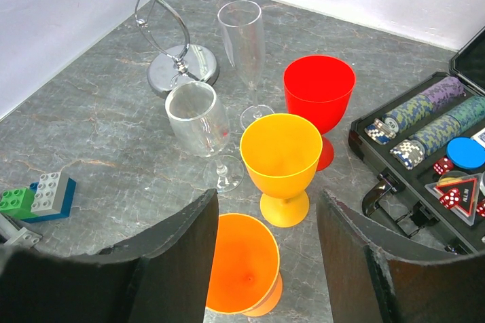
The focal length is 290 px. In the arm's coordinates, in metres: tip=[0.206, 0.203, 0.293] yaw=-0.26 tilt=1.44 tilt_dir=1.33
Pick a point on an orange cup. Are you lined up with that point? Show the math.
Orange cup: pixel (246, 286)
Where the gripper would land if lowered vertically: (280, 254)
Gap right in the picture ≈ -0.043 m
Gap up in the picture ≈ -0.010 m
Picture right, in the arm's axes = (cos(yaw), sin(yaw)) = (cos(-0.26), sin(-0.26)) = (0.966, -0.257)
Picture up, in the arm's axes = (-sin(yaw), cos(yaw)) = (0.257, 0.966)
Move = gap right · picture right + gap up · picture up = -0.043 · (0.966, -0.257) + (-0.010) · (0.257, 0.966) = (-0.044, 0.001) m
New position = tip + move = (0.206, 0.203) + (-0.044, 0.001) = (0.162, 0.204) m
Length of the move = √((-0.044)² + 0.001²) = 0.044 m
Lined up (within 0.02 m)? 0.044 ≥ 0.02, so no
